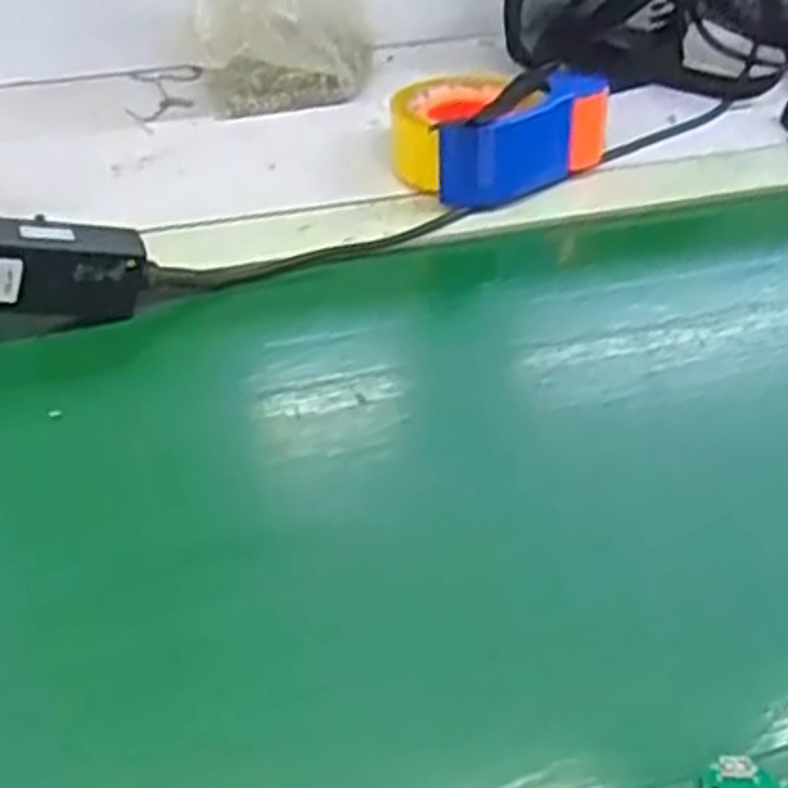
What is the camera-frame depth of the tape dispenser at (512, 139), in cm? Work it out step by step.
Edge pixels: (391, 143), (606, 133)
Physical size across the view ≈ 15.8 cm
Apparent size = √((606 − 391)² + (143 − 133)²) = 215 px
Focal length ≈ 1080 px
Depth = focal length × physical size / apparent size = 1080 × 15.8 / 215 = 79.4 cm
